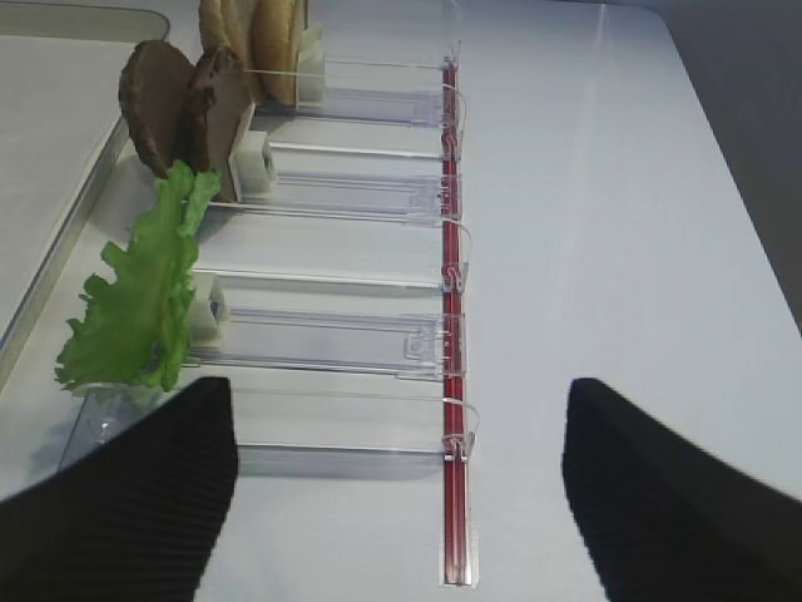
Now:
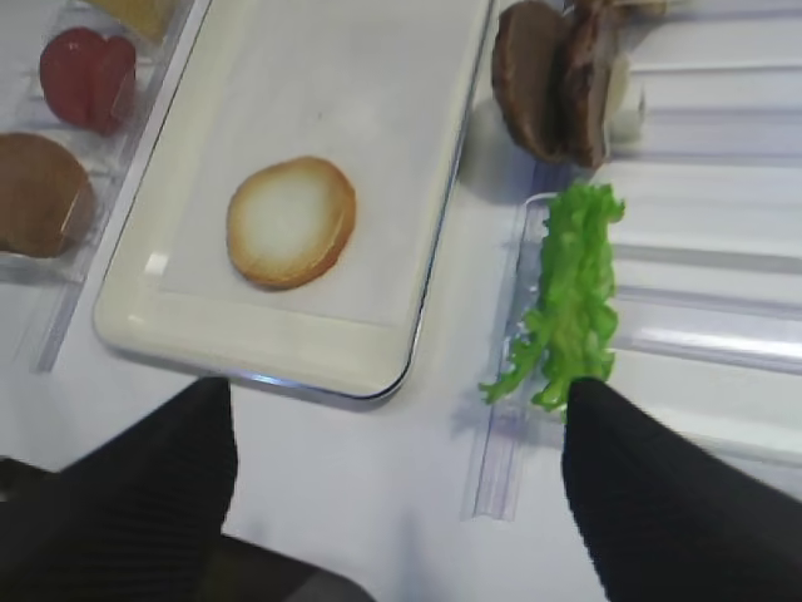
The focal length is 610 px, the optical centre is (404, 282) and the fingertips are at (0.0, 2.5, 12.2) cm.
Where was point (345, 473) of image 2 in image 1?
out of view
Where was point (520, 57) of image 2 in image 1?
[149, 80]
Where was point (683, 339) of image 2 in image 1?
[283, 352]
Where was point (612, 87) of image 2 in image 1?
[238, 131]
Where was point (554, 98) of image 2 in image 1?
[185, 133]
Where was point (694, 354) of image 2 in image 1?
[289, 365]
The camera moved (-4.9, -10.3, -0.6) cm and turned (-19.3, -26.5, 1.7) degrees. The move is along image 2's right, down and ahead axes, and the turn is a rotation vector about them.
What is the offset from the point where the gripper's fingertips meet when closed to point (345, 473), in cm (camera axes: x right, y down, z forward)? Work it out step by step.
Match in image 1: out of view, so can't triangulate
Depth ≈ 36.0 cm
Right of the camera = (x − centre x) × depth / focal length = (345 − 404) × 36.0 / 610 = -3.5 cm
Down from the camera = (y − centre y) × depth / focal length = (473 − 282) × 36.0 / 610 = 11.3 cm
Offset = (right, down, depth) − fingertips = (-3.5, 11.3, 36.0) − (0.0, 2.5, 12.2) = (-3.5, 8.8, 23.8) cm
Between the fingers? no
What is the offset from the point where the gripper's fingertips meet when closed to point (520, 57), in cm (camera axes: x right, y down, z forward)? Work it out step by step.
Match in image 1: (149, 80)
Lens distortion: small
Corrected for the turn = (149, 80) rotated by (19.3, 26.5, -1.7) degrees = (420, -153)
Parallax in y = -153 − 57 = -210 px
Pixels from centre = -153 − 282 = -435 px
Depth = (focal length × move down − pixels from centre × move ahead) / parallax = (610 × (-10.3) − (-435) × (-0.6)) / (-210) = (-6283 − 261) / (-210) = -6544 / (-210) = 31.2 cm
Right of the camera = (x − centre x) × depth / focal length = (520 − 404) × 31.2 / 610 = 5.9 cm
Down from the camera = (y − centre y) × depth / focal length = (57 − 282) × 31.2 / 610 = -11.5 cm
Offset = (right, down, depth) − fingertips = (5.9, -11.5, 31.2) − (0.0, 2.5, 12.2) = (5.9, -14.0, 19.0) cm
Between the fingers? no
